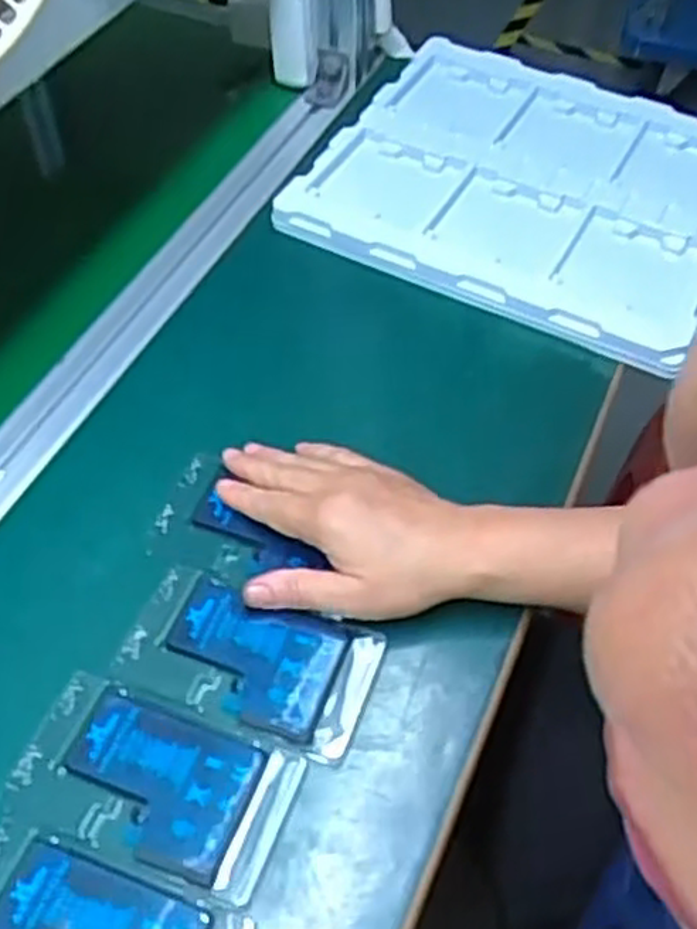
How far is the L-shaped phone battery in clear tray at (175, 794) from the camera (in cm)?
44.9
